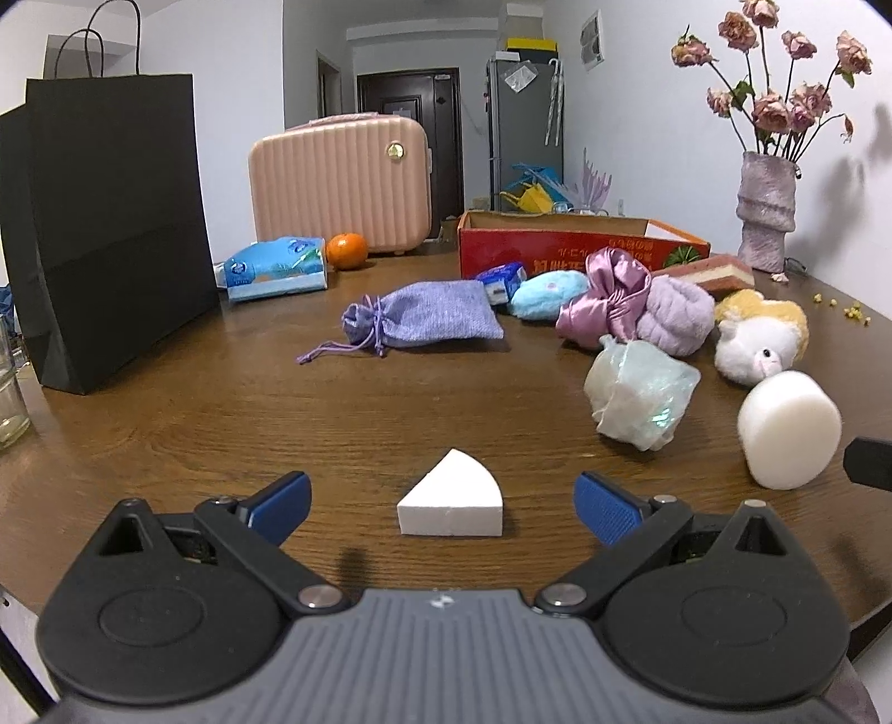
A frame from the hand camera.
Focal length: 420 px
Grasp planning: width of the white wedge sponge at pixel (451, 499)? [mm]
38 millimeters
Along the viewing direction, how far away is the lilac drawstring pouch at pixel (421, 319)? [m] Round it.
0.34 meters
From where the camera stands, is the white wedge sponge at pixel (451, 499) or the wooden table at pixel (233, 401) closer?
the white wedge sponge
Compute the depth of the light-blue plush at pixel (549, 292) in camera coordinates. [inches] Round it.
14 inches
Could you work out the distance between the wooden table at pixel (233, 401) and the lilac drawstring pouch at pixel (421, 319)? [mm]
161 millimeters
